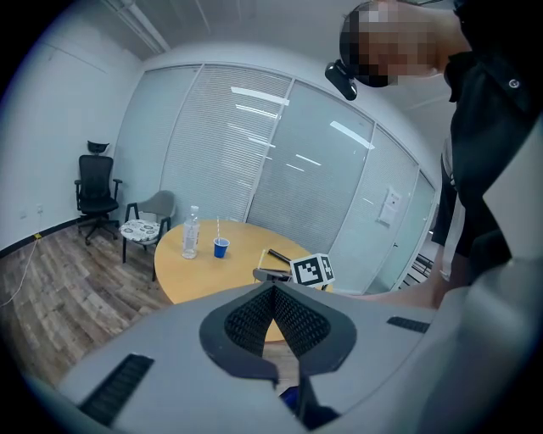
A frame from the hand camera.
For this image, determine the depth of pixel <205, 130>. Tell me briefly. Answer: Approximately 1110 mm.
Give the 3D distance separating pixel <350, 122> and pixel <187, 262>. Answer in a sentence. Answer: The distance is about 1924 mm.
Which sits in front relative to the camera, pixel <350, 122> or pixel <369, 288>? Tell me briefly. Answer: Pixel <350, 122>, by the look of it.
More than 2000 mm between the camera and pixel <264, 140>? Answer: nope
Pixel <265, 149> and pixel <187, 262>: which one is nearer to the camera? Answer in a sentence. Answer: Pixel <187, 262> is in front.
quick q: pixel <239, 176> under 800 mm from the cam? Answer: nope
